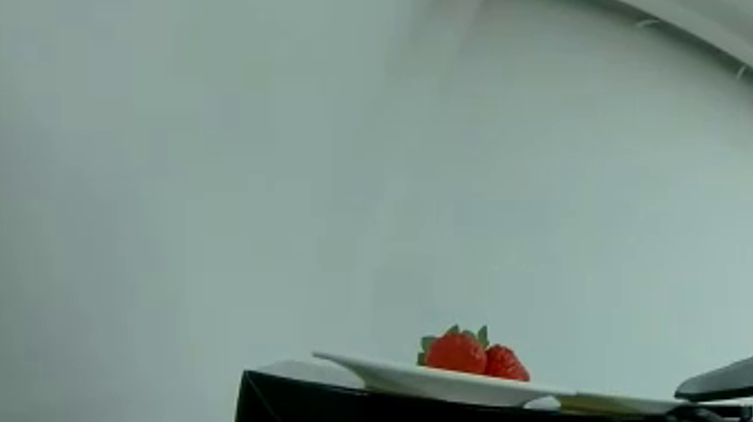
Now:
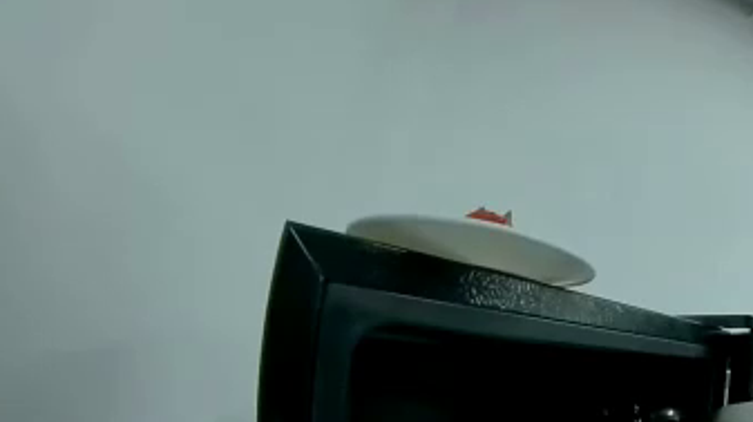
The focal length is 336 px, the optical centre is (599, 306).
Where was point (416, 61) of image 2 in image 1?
[409, 120]
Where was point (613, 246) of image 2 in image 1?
[602, 309]
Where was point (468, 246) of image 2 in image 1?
[435, 389]
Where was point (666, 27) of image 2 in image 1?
[654, 89]
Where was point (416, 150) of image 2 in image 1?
[406, 210]
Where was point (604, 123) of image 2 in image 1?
[593, 186]
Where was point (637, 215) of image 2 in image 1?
[626, 277]
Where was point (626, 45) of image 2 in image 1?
[615, 107]
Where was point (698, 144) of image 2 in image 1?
[685, 203]
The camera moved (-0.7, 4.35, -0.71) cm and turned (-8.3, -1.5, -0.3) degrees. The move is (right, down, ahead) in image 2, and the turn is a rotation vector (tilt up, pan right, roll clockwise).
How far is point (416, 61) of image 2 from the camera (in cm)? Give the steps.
Same point in image 1: (409, 120)
Lens distortion: too large to triangulate
Estimated depth ~ 80.6 cm
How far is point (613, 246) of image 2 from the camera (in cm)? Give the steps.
Same point in image 1: (602, 309)
Lens distortion: small
Without the rotation = (602, 309) rotated by (8.3, 1.5, 0.3) degrees = (611, 260)
Parallax in y = 260 - 246 = 14 px
Pixels from centre = 260 - 306 = -46 px
Depth = (focal length * move down - pixels from centre * move ahead) / parallax = (336 * 4.35 - (-46) * (-0.71)) / 14 = (1461.6 - 32.66) / 14 = 1428.94 / 14 = 102.1 cm
